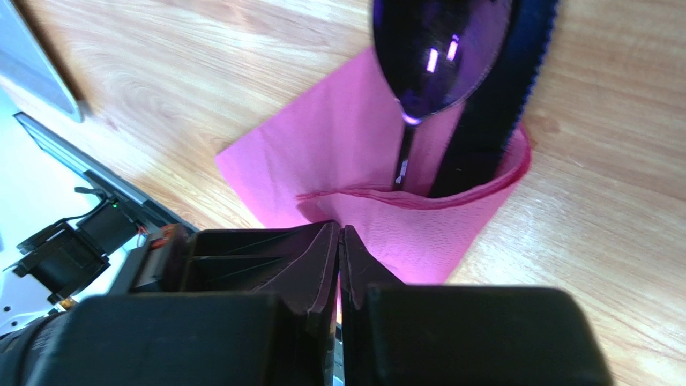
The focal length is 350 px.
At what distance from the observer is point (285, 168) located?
20.3 centimetres

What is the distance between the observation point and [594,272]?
128mm

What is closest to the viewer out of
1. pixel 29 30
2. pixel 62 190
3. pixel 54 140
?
pixel 29 30

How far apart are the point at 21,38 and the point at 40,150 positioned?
46.4 cm

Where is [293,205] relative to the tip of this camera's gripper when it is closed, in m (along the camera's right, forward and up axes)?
(-0.029, 0.074, 0.009)

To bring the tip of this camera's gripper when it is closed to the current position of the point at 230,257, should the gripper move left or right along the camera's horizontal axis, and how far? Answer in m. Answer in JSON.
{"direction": "left", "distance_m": 0.055}

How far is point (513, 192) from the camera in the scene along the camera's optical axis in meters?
0.126

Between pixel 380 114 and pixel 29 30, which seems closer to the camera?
pixel 380 114

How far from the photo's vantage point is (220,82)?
188mm

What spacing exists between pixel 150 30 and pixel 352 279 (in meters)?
0.194

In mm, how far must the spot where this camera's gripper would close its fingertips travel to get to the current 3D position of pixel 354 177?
34

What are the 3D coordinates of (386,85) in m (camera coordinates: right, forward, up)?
(0.018, 0.128, 0.039)

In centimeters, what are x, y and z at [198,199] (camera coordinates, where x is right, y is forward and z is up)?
(-13.5, 33.0, -0.7)

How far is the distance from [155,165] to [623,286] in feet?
1.191

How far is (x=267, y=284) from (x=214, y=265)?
10.3 centimetres

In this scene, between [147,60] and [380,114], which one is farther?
[147,60]

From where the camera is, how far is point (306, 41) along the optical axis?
13.7 cm

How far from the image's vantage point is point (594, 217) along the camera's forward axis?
0.375 feet

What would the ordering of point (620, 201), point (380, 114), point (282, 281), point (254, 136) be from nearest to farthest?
point (282, 281) < point (620, 201) < point (380, 114) < point (254, 136)

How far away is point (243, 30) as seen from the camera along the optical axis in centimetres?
15.3

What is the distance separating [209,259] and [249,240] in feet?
0.089

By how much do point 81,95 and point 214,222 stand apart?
7.06 inches

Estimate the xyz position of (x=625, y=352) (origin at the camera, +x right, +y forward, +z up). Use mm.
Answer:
(120, 144, -67)

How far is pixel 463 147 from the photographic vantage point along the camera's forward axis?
122 mm

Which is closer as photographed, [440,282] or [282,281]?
[282,281]

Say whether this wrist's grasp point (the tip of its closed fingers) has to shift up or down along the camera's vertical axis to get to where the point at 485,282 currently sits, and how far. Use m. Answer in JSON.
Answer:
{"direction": "down", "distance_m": 0.027}

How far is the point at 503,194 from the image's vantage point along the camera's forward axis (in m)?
0.126
